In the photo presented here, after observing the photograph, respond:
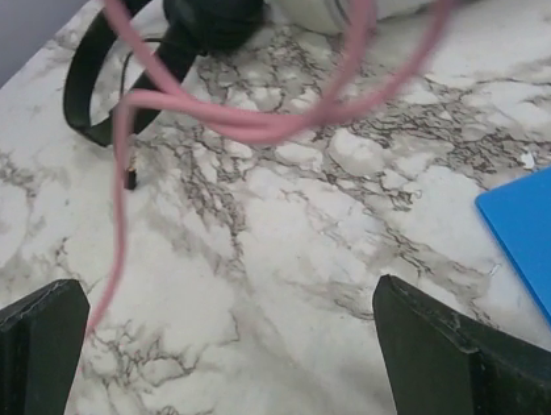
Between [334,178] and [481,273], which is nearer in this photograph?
[481,273]

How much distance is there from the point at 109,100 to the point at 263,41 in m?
0.135

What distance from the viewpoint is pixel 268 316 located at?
250mm

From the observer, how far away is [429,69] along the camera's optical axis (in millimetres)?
298

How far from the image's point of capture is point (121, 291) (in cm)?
29.5

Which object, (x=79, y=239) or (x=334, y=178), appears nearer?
(x=334, y=178)

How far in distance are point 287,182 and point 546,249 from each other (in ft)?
0.437

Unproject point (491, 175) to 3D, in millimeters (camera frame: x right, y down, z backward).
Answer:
(100, -15, -247)

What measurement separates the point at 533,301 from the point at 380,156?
10.5 cm

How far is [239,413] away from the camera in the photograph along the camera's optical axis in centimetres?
22.9

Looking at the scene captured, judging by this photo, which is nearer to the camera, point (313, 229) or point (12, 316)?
point (12, 316)

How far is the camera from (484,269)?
0.736 ft

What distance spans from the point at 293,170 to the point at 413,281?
97 mm

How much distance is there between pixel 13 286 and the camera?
335 mm

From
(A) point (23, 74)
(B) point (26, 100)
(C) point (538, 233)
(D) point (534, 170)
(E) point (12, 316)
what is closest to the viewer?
(E) point (12, 316)

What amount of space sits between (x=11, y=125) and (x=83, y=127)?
0.463ft

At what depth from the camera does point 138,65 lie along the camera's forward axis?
421mm

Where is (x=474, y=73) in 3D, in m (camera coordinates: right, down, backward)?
(0.106, -0.072, -0.284)

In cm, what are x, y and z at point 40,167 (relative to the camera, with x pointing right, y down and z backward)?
(-18.6, -3.1, -39.7)

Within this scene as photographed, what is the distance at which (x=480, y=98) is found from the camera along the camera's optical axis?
274 mm

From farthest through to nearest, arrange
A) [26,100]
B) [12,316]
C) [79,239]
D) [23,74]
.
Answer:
[23,74], [26,100], [79,239], [12,316]

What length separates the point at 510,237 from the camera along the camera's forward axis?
8.73 inches

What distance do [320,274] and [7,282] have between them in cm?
22.3
